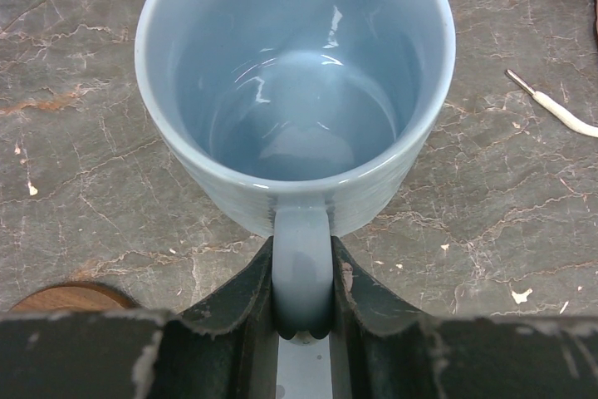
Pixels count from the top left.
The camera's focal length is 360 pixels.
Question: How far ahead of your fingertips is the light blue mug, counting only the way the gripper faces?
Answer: 2.5 inches

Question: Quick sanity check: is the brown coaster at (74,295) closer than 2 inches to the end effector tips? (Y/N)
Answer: N

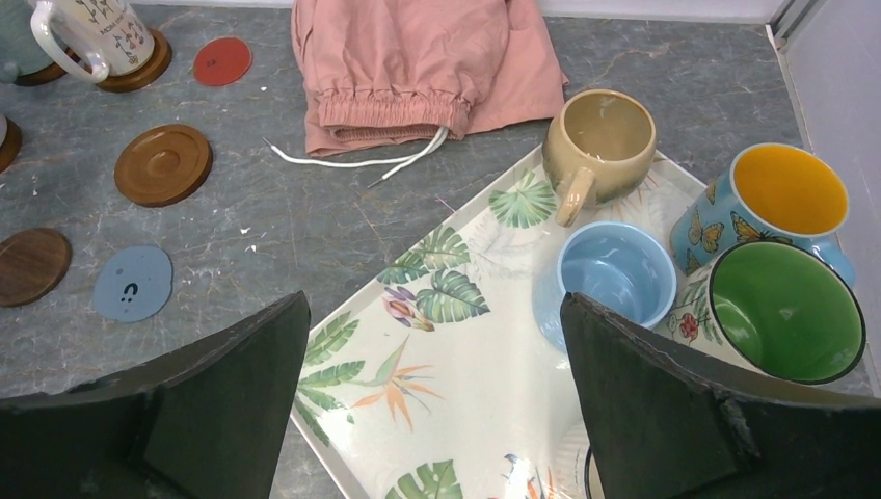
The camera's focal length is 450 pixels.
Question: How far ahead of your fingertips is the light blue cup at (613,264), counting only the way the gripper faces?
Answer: 6.8 inches

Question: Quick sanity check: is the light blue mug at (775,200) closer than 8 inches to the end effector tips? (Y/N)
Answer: N

